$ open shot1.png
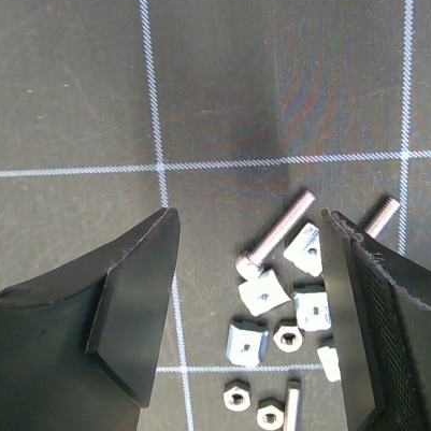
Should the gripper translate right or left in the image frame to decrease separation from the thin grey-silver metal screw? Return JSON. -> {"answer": "right"}
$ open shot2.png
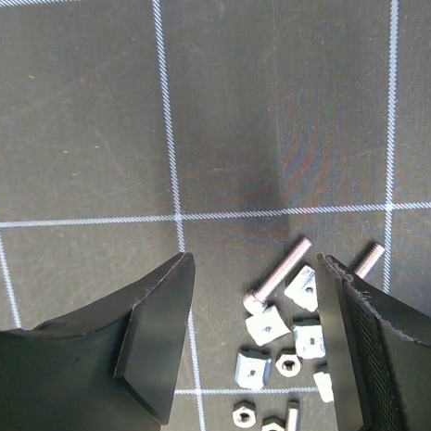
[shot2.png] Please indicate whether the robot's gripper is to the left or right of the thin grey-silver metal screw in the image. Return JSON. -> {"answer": "left"}
